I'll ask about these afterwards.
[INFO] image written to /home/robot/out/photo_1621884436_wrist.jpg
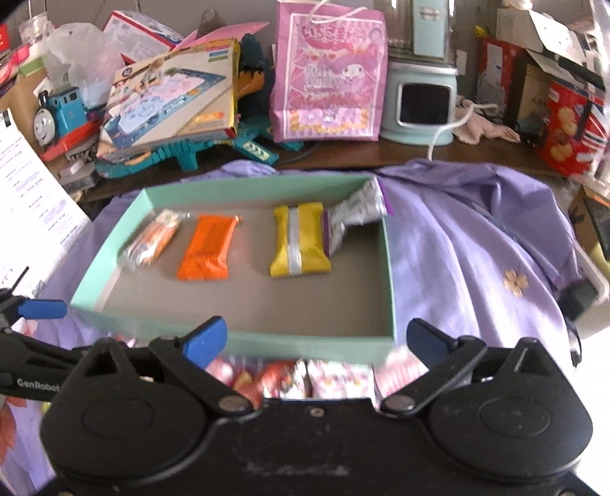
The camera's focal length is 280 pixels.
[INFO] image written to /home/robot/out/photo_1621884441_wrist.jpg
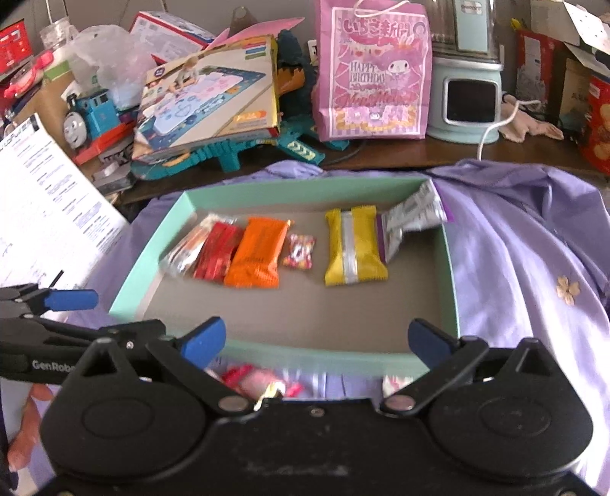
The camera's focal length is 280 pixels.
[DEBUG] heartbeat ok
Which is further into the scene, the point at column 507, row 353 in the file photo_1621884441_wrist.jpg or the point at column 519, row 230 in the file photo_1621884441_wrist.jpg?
point at column 519, row 230 in the file photo_1621884441_wrist.jpg

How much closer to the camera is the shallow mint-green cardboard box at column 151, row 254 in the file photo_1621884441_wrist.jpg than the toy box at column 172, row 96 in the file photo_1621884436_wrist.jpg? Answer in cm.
8.7

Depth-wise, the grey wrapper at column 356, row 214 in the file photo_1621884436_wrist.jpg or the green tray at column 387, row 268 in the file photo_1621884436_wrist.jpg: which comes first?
green tray

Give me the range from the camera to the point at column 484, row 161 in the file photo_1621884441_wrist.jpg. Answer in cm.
39.8

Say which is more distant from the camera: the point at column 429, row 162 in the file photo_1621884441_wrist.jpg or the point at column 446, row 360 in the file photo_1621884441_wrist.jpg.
point at column 429, row 162 in the file photo_1621884441_wrist.jpg

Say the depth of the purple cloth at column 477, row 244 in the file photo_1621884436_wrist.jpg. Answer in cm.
34.7

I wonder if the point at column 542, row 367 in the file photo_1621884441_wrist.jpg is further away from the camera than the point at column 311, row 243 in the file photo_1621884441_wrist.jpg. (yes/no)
No.

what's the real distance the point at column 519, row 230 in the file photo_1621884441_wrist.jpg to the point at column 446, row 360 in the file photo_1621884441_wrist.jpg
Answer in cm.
36.1

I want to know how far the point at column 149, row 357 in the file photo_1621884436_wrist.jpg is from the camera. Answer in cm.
7.4

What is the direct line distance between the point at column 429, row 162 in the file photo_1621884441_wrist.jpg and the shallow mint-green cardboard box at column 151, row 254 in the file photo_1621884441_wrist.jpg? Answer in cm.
46.7

